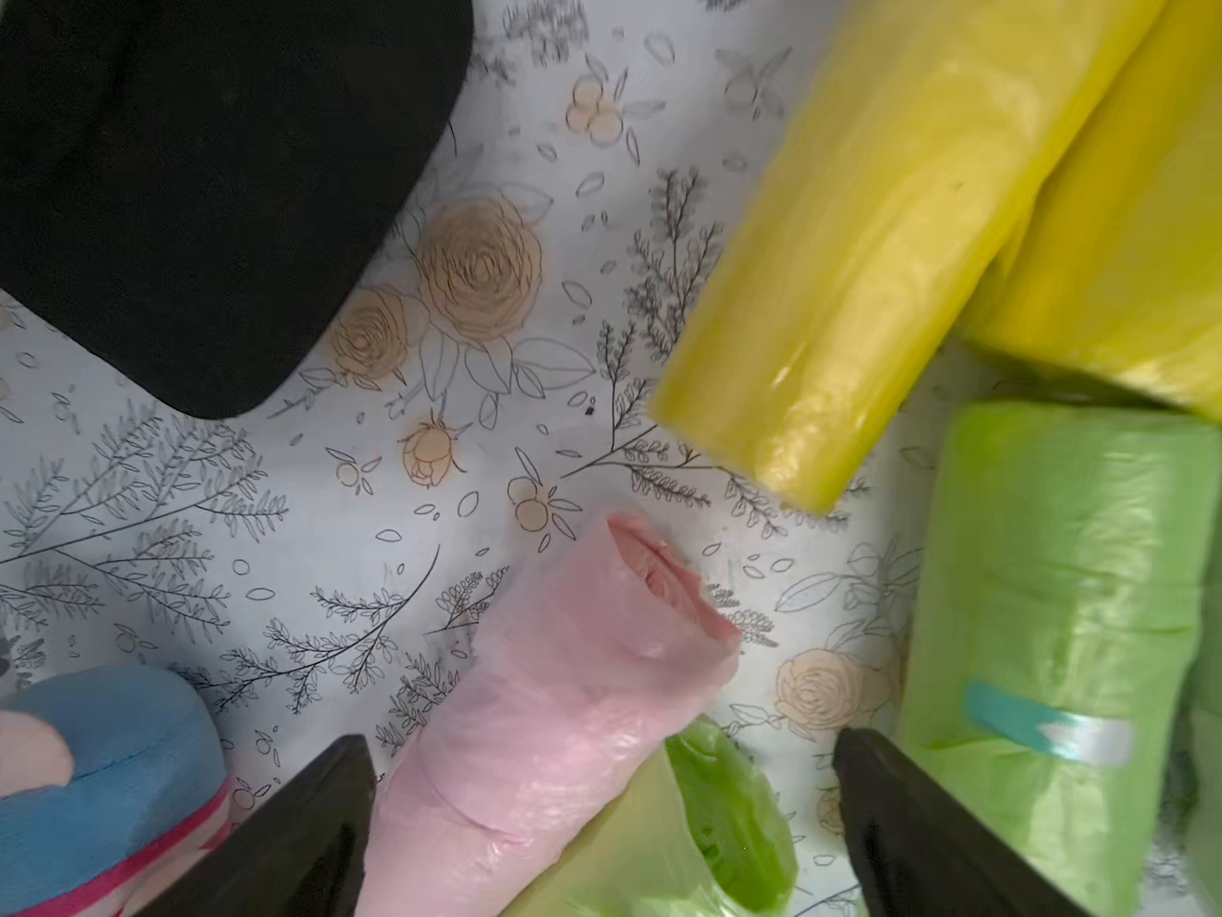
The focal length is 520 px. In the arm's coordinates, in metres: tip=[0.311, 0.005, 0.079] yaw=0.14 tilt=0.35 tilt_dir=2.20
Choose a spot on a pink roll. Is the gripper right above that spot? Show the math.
Pink roll: pixel (607, 651)
Where the gripper would land: (616, 679)
Error right in the picture ≈ -0.002 m
Error up in the picture ≈ 0.005 m
Picture right, in the arm's axes = (cos(yaw), sin(yaw)) = (cos(0.14), sin(0.14)) = (0.990, 0.140)
Picture up, in the arm's axes = (-sin(yaw), cos(yaw)) = (-0.140, 0.990)
Move = error right × picture right + error up × picture up = -0.002 × (0.990, 0.140) + 0.005 × (-0.140, 0.990) = (-0.003, 0.005) m
Target = tip + move = (0.311, 0.005) + (-0.003, 0.005) = (0.308, 0.010) m
Distance to move = √((-0.003)² + 0.005²) = 0.006 m
Lined up (within 0.02 m)? 0.006 < 0.02, so yes
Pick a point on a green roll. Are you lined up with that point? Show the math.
Green roll: pixel (1075, 494)
Where the gripper would land: (616, 679)
Error right in the picture ≈ 0.093 m
Error up in the picture ≈ 0.041 m
Picture right, in the arm's axes = (cos(yaw), sin(yaw)) = (cos(0.14), sin(0.14)) = (0.990, 0.140)
Picture up, in the arm's axes = (-sin(yaw), cos(yaw)) = (-0.140, 0.990)
Move = error right × picture right + error up × picture up = 0.093 × (0.990, 0.140) + 0.041 × (-0.140, 0.990) = (0.086, 0.054) m
Target = tip + move = (0.311, 0.005) + (0.086, 0.054) = (0.397, 0.059) m
Distance to move = √(0.086² + 0.054²) = 0.102 m
Lined up (within 0.02 m)? 0.102 ≥ 0.02, so no
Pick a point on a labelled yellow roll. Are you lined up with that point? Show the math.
Labelled yellow roll: pixel (953, 97)
Where the gripper would land: (616, 679)
Error right in the picture ≈ 0.061 m
Error up in the picture ≈ 0.111 m
Picture right, in the arm's axes = (cos(yaw), sin(yaw)) = (cos(0.14), sin(0.14)) = (0.990, 0.140)
Picture up, in the arm's axes = (-sin(yaw), cos(yaw)) = (-0.140, 0.990)
Move = error right × picture right + error up × picture up = 0.061 × (0.990, 0.140) + 0.111 × (-0.140, 0.990) = (0.045, 0.118) m
Target = tip + move = (0.311, 0.005) + (0.045, 0.118) = (0.356, 0.123) m
Distance to move = √(0.045² + 0.118²) = 0.126 m
Lined up (within 0.02 m)? 0.126 ≥ 0.02, so no
